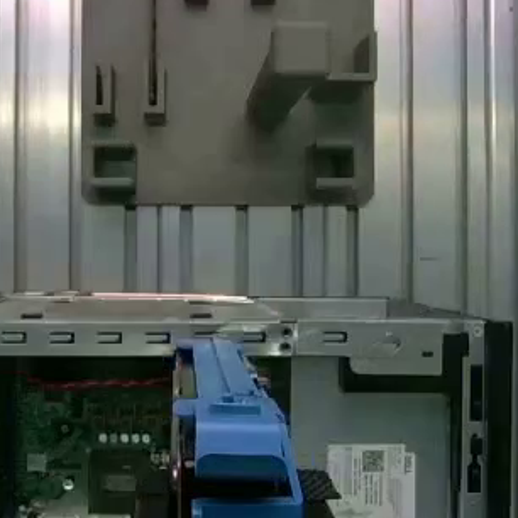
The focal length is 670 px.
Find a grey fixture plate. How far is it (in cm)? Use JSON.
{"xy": [229, 66], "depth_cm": 47.8}
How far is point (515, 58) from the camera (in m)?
0.49
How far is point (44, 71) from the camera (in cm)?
48.7
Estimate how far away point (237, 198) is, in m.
0.48
